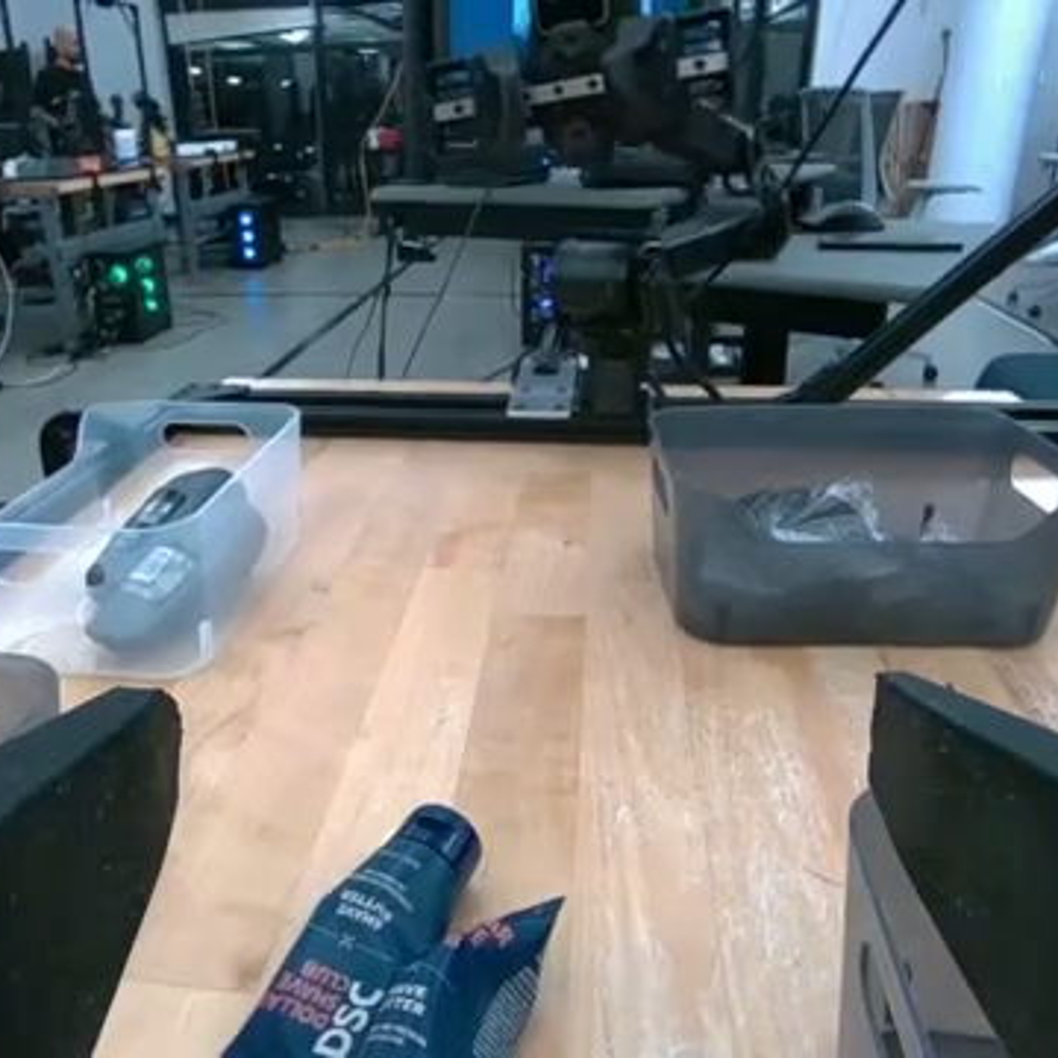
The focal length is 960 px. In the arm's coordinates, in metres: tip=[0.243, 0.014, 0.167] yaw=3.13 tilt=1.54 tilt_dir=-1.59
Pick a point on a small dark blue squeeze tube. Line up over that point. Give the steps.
Small dark blue squeeze tube: at (383, 915)
Where the gripper would land: below the image
Error right in the image ≈ -0.030 m
Error up in the image ≈ 0.127 m
Image right, in the arm's axes = (cos(yaw), sin(yaw)) = (cos(3.13), sin(3.13)) = (-1.000, 0.012)
Image up, in the arm's axes = (-sin(yaw), cos(yaw)) = (-0.012, -1.000)
Move = error right × image right + error up × image up = -0.030 × (-1.000, 0.012) + 0.127 × (-0.012, -1.000) = (0.028, -0.127) m
New position = tip + move = (0.243, 0.014) + (0.028, -0.127) = (0.271, -0.113) m
Length of the move = √(0.028² + (-0.127)²) = 0.130 m
Lined up to begin with (within 0.02 m)? 0.130 ≥ 0.02, so no
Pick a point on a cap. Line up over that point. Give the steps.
Cap: at (436, 827)
Where the gripper would land: below the image
Error right in the image ≈ -0.014 m
Error up in the image ≈ 0.161 m
Image right, in the arm's axes = (cos(yaw), sin(yaw)) = (cos(3.13), sin(3.13)) = (-1.000, 0.012)
Image up, in the arm's axes = (-sin(yaw), cos(yaw)) = (-0.012, -1.000)
Move = error right × image right + error up × image up = -0.014 × (-1.000, 0.012) + 0.161 × (-0.012, -1.000) = (0.012, -0.161) m
New position = tip + move = (0.243, 0.014) + (0.012, -0.161) = (0.255, -0.147) m
Length of the move = √(0.012² + (-0.161)²) = 0.161 m
Lined up to begin with (within 0.02 m)? 0.161 ≥ 0.02, so no
